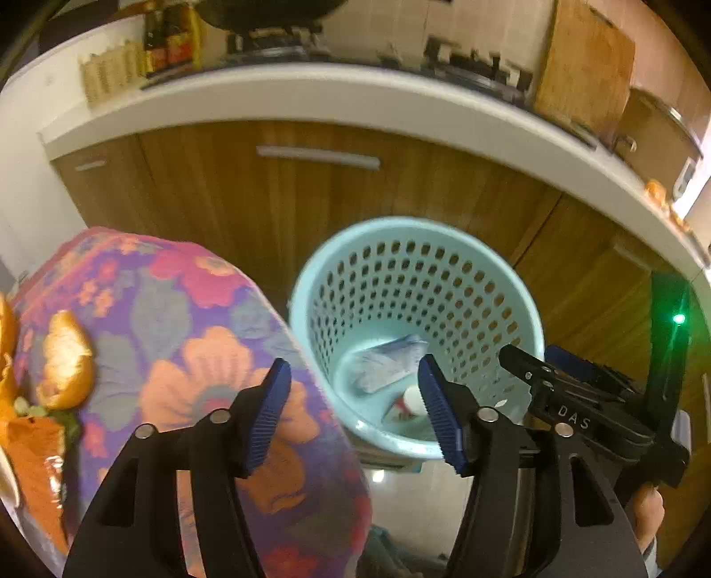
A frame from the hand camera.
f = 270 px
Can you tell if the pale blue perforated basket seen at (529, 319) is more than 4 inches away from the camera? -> Yep
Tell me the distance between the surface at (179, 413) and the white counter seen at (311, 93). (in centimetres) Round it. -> 29 centimetres
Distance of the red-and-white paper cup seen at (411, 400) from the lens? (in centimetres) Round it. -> 38 centimetres
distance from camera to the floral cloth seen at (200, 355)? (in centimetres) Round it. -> 15 centimetres
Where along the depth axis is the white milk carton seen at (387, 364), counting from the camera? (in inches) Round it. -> 18 inches
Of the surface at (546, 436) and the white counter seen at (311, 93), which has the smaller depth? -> The surface at (546, 436)
